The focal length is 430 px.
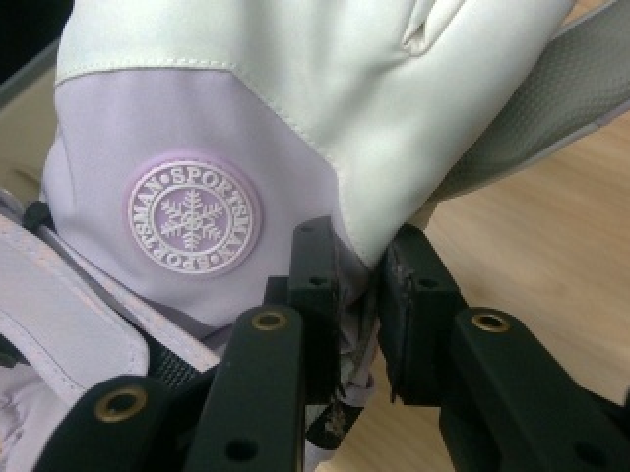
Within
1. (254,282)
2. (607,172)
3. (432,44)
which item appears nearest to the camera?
(432,44)

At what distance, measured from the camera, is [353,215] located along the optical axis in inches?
3.66

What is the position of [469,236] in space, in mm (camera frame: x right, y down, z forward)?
(99, 1, 274)

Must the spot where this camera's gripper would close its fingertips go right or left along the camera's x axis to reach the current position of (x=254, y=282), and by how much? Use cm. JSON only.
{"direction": "left", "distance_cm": 2.2}

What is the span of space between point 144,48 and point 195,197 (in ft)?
0.10

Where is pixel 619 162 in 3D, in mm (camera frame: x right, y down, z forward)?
(194, -47, 272)

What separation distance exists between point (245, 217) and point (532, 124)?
66 millimetres

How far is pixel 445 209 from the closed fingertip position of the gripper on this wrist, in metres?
0.19

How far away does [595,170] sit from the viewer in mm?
274

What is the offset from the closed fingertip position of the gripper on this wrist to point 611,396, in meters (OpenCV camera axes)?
(0.141, 0.074, 0.102)

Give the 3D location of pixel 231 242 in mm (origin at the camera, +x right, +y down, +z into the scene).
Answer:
(-18, 1, 92)

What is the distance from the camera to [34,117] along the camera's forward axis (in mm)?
355

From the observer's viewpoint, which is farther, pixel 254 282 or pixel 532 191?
pixel 532 191

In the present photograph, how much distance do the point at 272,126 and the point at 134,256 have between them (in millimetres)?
41

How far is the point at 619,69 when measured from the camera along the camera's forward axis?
0.09 metres

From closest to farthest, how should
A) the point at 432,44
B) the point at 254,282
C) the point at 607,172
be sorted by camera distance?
the point at 432,44 → the point at 254,282 → the point at 607,172

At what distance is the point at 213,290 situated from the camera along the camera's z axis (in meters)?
0.10

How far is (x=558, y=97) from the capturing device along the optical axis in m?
0.09

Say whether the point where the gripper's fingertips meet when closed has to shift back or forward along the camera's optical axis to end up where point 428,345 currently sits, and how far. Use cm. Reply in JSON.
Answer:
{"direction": "back", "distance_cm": 3.5}

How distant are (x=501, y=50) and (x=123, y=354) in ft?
0.31

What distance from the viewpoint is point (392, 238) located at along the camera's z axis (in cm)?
9.6

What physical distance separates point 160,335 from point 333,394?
40 mm

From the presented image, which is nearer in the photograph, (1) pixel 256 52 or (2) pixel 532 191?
(1) pixel 256 52

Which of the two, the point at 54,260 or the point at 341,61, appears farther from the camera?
the point at 54,260

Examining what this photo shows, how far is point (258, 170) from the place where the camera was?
0.290ft

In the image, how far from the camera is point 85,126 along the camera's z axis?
8.4 cm

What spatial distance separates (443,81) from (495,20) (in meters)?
0.01
